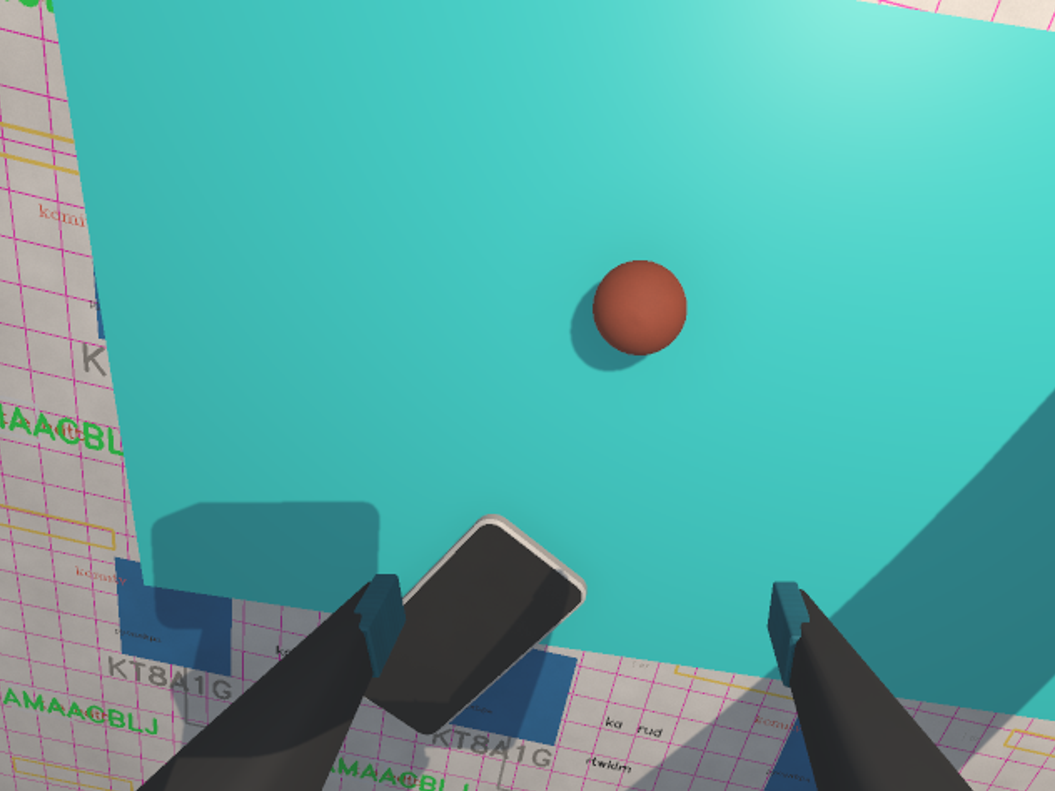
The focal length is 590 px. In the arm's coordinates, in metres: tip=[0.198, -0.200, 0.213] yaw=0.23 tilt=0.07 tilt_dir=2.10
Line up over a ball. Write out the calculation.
Ball: pixel (640, 307)
Spot straight below the gripper: (615, 388)
Error right in the picture ≈ 0.011 m
Error up in the picture ≈ 0.047 m
Picture right, in the arm's axes = (cos(yaw), sin(yaw)) = (cos(0.23), sin(0.23)) = (0.974, 0.228)
Picture up, in the arm's axes = (-sin(yaw), cos(yaw)) = (-0.228, 0.974)
Move = error right × picture right + error up × picture up = 0.011 × (0.974, 0.228) + 0.047 × (-0.228, 0.974) = (0.000, 0.048) m
Goal = tip + move = (0.198, -0.200) + (0.000, 0.048) = (0.198, -0.152) m
Length of the move = √(0.000² + 0.048²) = 0.048 m
Lined up before moving (within 0.02 m)? 0.048 ≥ 0.02, so no
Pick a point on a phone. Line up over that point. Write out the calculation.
Phone: pixel (473, 623)
Spot straight below the gripper: (615, 388)
Error right in the picture ≈ -0.077 m
Error up in the picture ≈ -0.135 m
Picture right, in the arm's axes = (cos(yaw), sin(yaw)) = (cos(0.23), sin(0.23)) = (0.974, 0.228)
Picture up, in the arm's axes = (-sin(yaw), cos(yaw)) = (-0.228, 0.974)
Move = error right × picture right + error up × picture up = -0.077 × (0.974, 0.228) + (-0.135) × (-0.228, 0.974) = (-0.044, -0.149) m
Goal = tip + move = (0.198, -0.200) + (-0.044, -0.149) = (0.154, -0.349) m
Length of the move = √((-0.044)² + (-0.149)²) = 0.155 m
Lined up before moving (within 0.02 m)? 0.155 ≥ 0.02, so no
